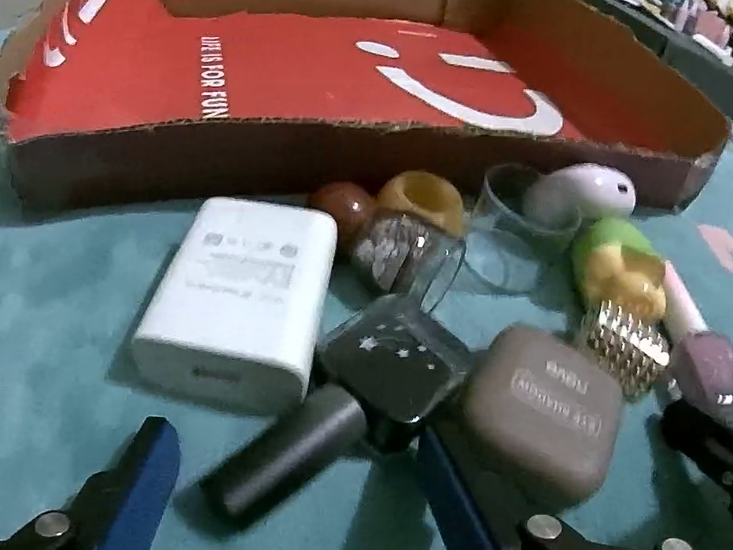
Q: If the white power bank were slid sideways to the nearer side edge of the photo, which edge would it reach, right or left? Return JSON.
A: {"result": "left"}
Q: Compared with the spot now at the image centre, does the white power bank slip out of the picture later or earlier when the camera turns left? Return JSON.
A: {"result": "later"}
